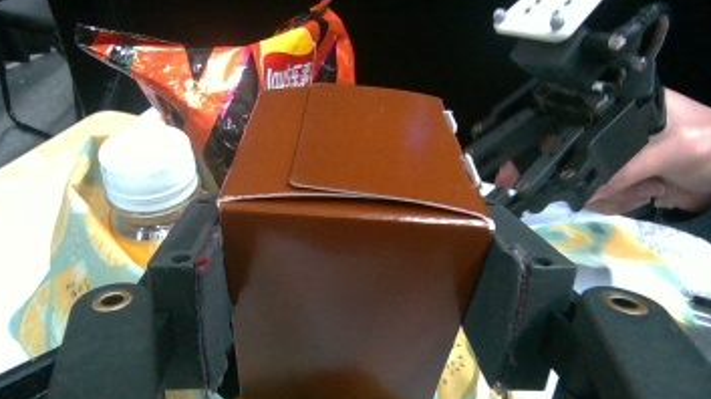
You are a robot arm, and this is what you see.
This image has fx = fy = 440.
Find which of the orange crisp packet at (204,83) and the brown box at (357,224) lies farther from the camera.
orange crisp packet
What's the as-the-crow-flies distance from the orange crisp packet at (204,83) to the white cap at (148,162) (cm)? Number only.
6.7
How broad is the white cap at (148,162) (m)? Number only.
0.028
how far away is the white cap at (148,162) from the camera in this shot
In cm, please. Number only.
13.7
